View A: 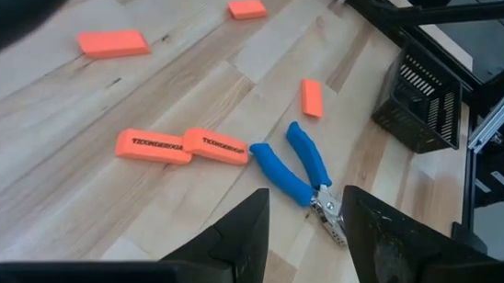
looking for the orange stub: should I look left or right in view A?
Left.
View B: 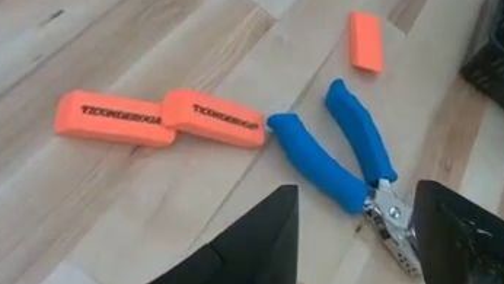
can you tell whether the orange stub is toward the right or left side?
Left.
